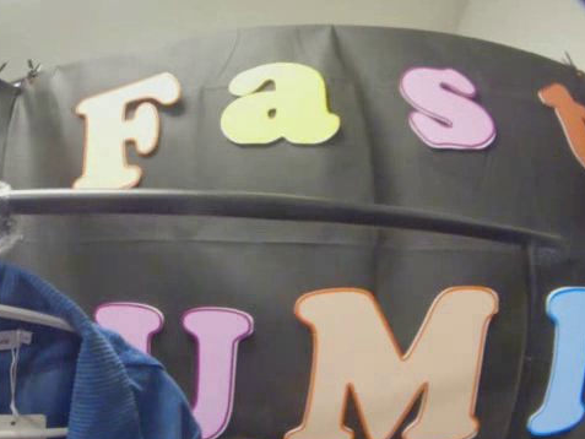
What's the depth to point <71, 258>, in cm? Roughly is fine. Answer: 69 cm.
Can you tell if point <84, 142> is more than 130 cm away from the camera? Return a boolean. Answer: False
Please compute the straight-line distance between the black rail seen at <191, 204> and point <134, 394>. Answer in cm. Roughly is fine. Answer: 17 cm.
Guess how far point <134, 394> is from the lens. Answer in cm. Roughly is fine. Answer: 25 cm.
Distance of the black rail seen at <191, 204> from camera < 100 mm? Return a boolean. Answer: False
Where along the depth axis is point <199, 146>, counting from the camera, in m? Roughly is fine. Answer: 0.78 m.
